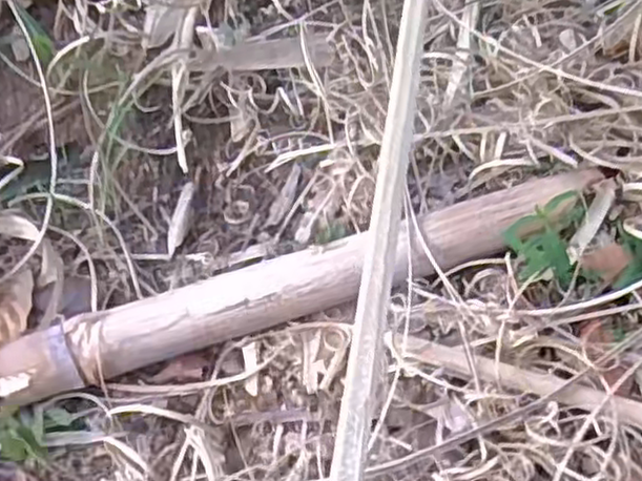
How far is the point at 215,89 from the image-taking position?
0.591 m

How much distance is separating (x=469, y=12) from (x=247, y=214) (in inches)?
10.22

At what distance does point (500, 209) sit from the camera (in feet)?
1.728

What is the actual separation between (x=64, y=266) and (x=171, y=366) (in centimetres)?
11.0

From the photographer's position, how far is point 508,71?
1.960 feet

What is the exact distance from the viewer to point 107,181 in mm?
553

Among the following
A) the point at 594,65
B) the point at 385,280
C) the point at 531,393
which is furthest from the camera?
the point at 594,65

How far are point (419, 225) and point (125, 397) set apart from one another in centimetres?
23.1

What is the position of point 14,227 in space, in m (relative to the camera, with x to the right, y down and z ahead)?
(-0.224, -0.010, 0.559)

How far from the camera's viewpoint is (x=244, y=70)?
2.008 ft

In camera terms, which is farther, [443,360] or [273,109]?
[273,109]

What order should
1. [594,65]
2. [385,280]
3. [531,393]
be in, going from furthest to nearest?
[594,65], [531,393], [385,280]

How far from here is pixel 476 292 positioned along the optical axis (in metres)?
0.531

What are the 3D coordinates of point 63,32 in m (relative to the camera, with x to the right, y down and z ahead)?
(-0.220, -0.179, 0.655)

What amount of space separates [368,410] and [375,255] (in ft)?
0.236

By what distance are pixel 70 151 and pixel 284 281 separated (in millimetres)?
210

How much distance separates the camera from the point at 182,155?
0.565 meters

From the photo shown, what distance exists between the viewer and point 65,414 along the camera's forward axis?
503 millimetres

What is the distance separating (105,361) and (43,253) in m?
0.103

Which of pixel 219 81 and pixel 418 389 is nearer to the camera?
pixel 418 389

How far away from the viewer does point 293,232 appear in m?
0.569

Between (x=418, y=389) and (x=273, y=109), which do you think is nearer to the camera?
(x=418, y=389)

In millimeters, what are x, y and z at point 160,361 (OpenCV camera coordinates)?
(-107, 81, 509)
